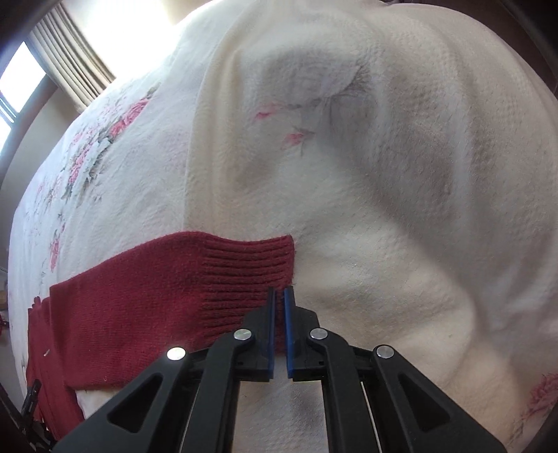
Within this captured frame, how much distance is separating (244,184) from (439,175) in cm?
14.0

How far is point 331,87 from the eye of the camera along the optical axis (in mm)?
128

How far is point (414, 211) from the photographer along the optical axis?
0.118 m

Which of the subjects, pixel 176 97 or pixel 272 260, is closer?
pixel 272 260

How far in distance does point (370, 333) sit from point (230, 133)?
19.2 cm

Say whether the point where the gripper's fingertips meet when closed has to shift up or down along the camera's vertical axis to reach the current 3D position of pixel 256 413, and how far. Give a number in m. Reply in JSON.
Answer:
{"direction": "down", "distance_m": 0.084}

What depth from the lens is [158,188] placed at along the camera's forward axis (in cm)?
20.6

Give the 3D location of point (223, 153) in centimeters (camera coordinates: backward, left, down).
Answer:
(-16.7, 4.8, -7.1)

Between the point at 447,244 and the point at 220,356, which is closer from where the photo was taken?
the point at 220,356

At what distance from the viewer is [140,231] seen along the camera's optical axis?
0.191 metres

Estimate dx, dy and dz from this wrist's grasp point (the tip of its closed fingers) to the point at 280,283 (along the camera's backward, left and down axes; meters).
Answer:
(-0.009, 0.000, -0.006)

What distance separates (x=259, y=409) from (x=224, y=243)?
120 mm

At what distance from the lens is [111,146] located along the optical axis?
31.2 cm

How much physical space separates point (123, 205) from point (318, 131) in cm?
24.0

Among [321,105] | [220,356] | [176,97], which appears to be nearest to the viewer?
[220,356]

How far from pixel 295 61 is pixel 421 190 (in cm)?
15.4

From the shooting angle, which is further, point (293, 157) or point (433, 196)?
point (293, 157)

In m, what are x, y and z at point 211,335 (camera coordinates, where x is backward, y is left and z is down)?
(-0.124, 0.045, 0.064)

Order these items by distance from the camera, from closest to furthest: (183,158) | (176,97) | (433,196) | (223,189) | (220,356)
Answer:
(220,356) → (433,196) → (223,189) → (183,158) → (176,97)

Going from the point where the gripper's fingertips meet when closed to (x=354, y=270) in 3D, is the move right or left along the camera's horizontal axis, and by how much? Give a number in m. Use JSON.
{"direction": "right", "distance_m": 0.049}

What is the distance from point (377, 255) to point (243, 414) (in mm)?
147

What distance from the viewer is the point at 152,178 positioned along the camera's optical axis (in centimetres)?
21.5

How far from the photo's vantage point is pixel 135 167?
9.30 inches

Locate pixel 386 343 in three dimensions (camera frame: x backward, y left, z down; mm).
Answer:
(-118, -71, 71)

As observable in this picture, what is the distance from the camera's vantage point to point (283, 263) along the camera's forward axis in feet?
0.470

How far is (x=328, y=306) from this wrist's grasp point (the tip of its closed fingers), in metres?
0.032

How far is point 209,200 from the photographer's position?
0.162 m
